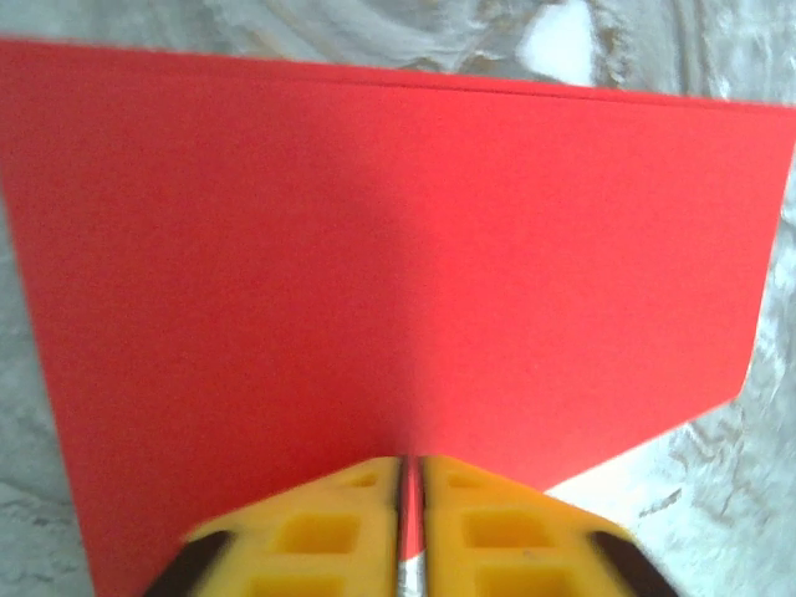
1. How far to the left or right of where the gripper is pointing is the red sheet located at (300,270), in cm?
1.8 left
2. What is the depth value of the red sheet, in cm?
7.7
